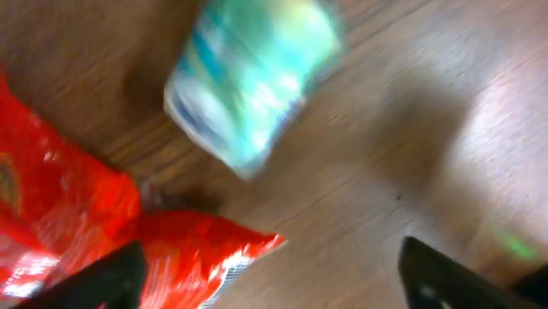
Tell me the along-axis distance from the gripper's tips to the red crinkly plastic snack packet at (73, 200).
1.2 inches

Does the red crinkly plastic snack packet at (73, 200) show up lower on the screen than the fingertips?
no

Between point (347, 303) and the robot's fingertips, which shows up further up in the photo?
the robot's fingertips

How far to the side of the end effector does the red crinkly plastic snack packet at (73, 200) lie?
left by 3.5 inches

